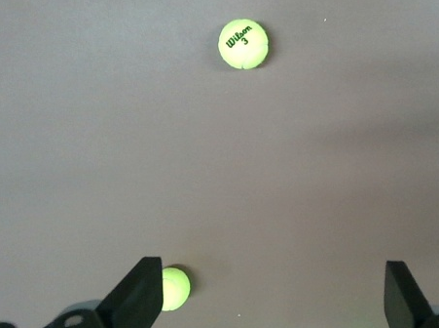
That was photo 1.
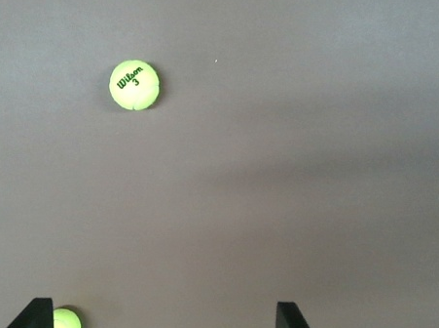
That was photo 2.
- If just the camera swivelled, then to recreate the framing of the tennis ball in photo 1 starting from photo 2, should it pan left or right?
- Left.
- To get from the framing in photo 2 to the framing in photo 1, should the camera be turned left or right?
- Left.
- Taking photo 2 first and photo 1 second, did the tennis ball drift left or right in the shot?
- Right.
